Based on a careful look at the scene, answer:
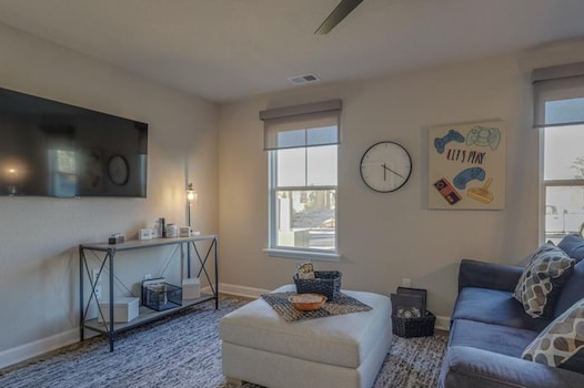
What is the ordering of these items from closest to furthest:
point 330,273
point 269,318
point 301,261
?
1. point 269,318
2. point 330,273
3. point 301,261

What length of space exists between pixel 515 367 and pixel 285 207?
318 centimetres

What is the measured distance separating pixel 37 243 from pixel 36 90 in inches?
48.1

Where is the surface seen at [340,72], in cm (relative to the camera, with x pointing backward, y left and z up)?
(-344, -50, 124)

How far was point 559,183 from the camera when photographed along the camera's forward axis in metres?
2.78

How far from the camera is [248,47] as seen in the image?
2.91m

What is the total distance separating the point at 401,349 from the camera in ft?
8.51

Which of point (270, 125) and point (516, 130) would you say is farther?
point (270, 125)

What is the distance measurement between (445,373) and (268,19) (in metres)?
2.44

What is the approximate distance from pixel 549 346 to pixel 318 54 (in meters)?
2.71

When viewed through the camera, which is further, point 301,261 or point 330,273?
point 301,261

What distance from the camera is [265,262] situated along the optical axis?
412 cm

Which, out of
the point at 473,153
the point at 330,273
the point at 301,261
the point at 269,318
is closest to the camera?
the point at 269,318

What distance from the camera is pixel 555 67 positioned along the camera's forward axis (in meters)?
2.74

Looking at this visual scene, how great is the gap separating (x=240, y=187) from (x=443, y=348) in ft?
9.57

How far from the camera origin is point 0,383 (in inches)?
87.9

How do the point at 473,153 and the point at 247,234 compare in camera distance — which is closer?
the point at 473,153

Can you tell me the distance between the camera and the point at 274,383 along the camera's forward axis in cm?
198

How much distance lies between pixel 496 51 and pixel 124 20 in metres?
3.05

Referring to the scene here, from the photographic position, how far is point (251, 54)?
306cm

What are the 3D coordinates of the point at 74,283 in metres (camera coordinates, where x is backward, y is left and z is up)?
(-2.94, 1.91, -0.79)

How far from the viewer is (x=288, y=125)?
400 centimetres

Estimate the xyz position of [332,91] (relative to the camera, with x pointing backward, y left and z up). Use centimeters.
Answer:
(-375, -46, 115)
